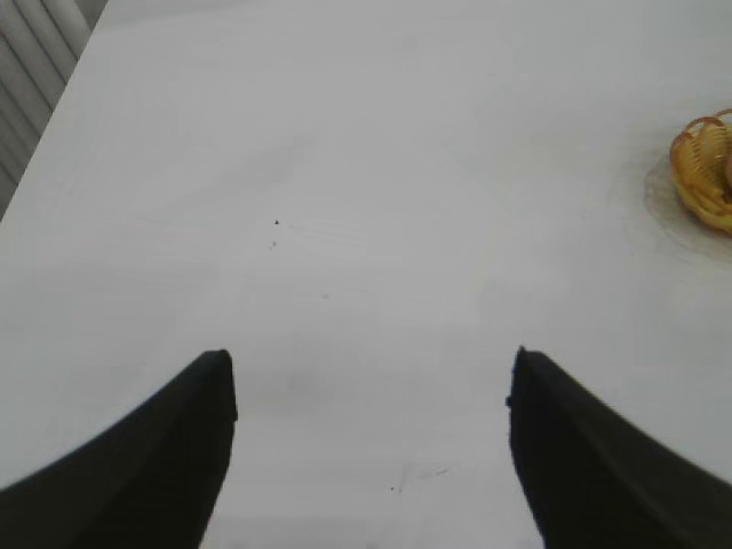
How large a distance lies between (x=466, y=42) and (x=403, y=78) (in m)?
0.080

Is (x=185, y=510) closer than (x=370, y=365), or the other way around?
(x=185, y=510)

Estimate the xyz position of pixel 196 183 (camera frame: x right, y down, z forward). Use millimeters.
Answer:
(-135, -58, 451)

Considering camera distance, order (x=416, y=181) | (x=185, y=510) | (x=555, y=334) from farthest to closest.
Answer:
(x=416, y=181), (x=555, y=334), (x=185, y=510)

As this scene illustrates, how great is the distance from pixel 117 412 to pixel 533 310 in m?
0.261

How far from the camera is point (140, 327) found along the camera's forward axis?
0.377 metres

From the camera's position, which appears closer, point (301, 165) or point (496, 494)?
point (496, 494)

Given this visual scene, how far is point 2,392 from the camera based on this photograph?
0.352 meters

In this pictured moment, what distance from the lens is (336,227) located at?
0.425 m

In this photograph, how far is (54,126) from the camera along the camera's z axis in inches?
19.35

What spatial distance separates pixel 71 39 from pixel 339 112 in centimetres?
34.3

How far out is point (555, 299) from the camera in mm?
388

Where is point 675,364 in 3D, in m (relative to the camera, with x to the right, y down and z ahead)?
(0.182, 0.063, 0.359)

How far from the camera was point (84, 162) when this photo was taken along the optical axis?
0.464 m

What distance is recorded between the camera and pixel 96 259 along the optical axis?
0.409 meters

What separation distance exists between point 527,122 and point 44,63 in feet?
1.678

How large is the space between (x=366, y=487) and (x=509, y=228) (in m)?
0.206

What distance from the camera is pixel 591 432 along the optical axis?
89 millimetres

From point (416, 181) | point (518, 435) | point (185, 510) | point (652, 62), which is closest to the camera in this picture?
point (185, 510)

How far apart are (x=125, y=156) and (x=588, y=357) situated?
37.1 cm

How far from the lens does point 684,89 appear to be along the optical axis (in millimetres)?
517

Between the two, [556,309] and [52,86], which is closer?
[556,309]

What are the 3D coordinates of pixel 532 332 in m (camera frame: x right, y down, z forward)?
(0.100, 0.046, 0.374)
